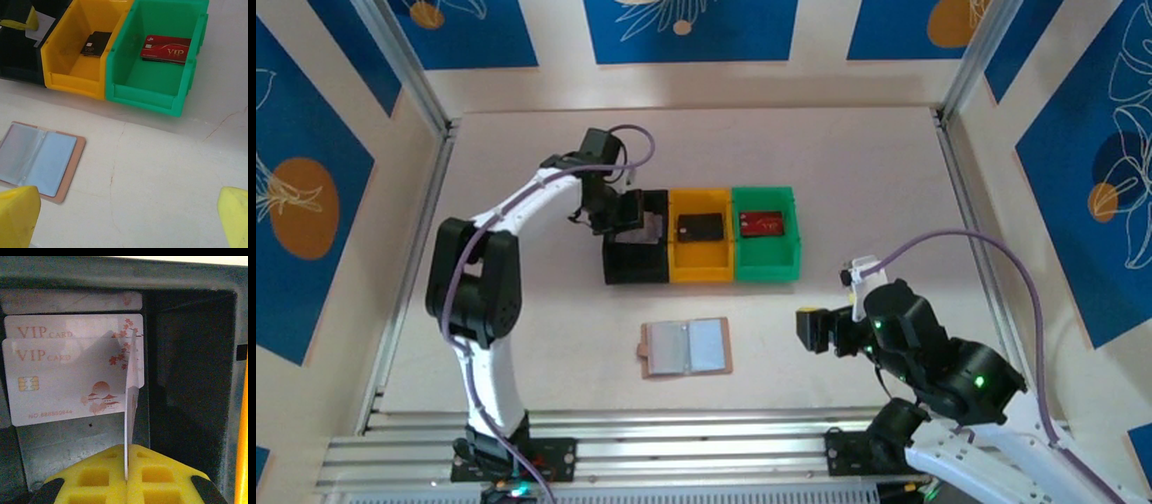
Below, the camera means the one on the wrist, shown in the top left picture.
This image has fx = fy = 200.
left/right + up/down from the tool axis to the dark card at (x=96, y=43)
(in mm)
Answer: left: 65 mm; up: 33 mm
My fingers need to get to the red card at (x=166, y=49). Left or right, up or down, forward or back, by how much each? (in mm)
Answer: right: 68 mm; up: 29 mm; forward: 315 mm
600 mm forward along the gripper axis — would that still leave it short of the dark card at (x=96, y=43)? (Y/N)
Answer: N
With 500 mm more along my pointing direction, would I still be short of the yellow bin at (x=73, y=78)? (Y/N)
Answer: N
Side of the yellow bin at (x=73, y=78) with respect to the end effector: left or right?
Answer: left
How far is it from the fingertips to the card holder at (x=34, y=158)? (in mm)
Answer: 278 mm
